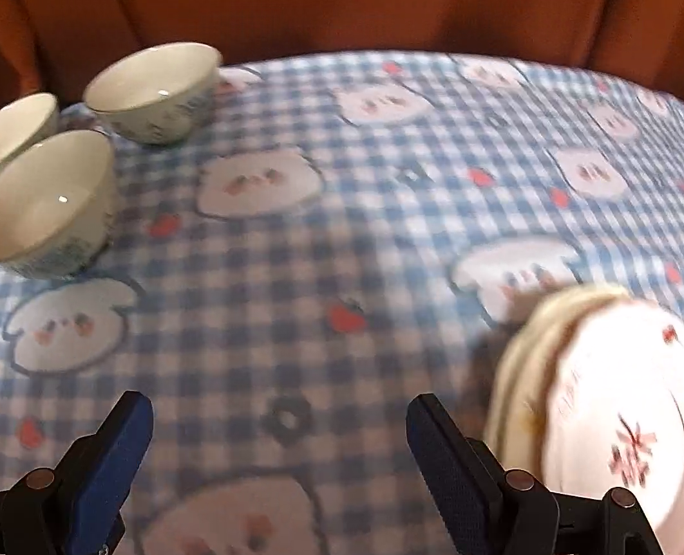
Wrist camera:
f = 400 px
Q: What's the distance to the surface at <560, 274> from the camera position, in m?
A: Around 0.271m.
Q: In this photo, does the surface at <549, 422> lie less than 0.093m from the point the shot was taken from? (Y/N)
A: N.
